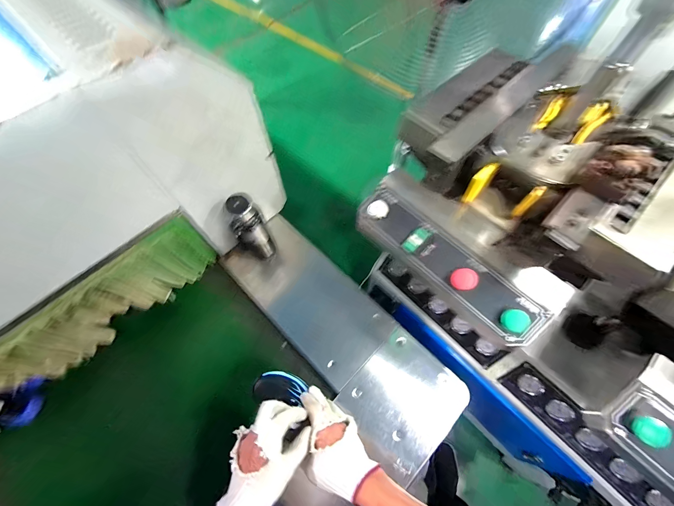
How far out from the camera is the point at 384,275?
916 mm

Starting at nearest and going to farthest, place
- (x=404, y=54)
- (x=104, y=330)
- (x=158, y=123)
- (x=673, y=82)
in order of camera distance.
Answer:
1. (x=158, y=123)
2. (x=673, y=82)
3. (x=104, y=330)
4. (x=404, y=54)

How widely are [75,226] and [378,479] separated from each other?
25.80 inches

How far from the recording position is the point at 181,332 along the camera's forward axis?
0.862 m

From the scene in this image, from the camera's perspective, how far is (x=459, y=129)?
560 millimetres

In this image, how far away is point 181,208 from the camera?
2.201ft

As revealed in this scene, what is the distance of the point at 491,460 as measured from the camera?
1157 millimetres

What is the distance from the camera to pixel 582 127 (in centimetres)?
59.5

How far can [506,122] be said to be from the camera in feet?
1.870

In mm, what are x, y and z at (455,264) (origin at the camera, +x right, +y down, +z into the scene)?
(237, 23, 572)

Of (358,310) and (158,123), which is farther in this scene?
(358,310)

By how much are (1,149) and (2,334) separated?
1.360 feet

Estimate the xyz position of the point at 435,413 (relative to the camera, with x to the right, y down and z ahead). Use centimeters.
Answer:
(23.5, 38.3, 68.3)

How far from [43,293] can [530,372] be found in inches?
43.47

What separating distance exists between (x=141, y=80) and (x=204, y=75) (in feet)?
0.342

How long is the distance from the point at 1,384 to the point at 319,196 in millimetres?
1713

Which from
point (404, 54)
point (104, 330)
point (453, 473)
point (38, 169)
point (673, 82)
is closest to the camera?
point (38, 169)

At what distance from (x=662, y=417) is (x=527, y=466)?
0.908 metres

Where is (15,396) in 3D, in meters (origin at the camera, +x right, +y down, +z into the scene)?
(-0.748, 0.333, 0.663)

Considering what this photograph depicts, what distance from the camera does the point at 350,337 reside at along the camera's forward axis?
0.770 m

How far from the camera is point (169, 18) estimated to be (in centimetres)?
200.9

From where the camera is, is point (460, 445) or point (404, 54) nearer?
point (404, 54)

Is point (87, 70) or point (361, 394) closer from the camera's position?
point (87, 70)
